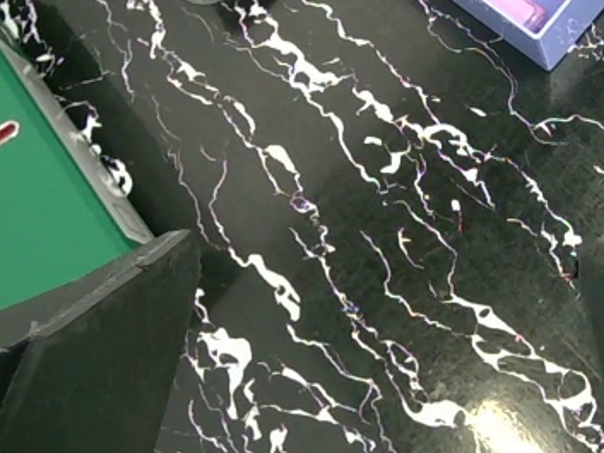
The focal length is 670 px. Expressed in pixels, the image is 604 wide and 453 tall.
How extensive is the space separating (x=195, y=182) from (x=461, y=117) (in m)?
0.188

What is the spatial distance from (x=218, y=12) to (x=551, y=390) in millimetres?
338

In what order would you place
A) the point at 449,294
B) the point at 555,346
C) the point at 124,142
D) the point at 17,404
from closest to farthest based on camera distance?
the point at 17,404 → the point at 555,346 → the point at 449,294 → the point at 124,142

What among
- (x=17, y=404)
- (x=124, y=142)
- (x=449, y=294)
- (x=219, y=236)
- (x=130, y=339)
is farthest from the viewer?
(x=124, y=142)

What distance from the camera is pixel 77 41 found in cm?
52.9

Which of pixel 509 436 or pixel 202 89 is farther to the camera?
pixel 202 89

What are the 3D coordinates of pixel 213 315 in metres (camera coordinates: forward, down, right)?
(0.457, 0.058, -0.057)

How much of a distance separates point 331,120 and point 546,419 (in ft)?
0.736

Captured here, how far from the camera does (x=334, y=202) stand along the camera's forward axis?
43.1 cm

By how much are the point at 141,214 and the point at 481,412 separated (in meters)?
0.266

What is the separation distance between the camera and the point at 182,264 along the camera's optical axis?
147mm

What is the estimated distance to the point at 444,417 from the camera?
0.390 metres

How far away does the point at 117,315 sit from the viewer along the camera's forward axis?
114 millimetres

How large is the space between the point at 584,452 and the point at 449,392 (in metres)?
0.080

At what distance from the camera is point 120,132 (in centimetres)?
50.3

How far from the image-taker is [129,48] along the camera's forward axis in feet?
1.670

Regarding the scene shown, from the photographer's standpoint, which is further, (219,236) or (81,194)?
(219,236)

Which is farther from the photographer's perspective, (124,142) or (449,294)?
(124,142)

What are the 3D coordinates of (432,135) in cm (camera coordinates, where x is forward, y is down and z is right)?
(40.8, -5.6, 8.1)

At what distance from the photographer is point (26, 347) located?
0.295 ft

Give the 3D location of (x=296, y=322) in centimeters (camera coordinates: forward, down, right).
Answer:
(43.3, 6.0, -0.2)

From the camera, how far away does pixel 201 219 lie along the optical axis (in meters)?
0.469

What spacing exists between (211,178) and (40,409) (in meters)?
0.381
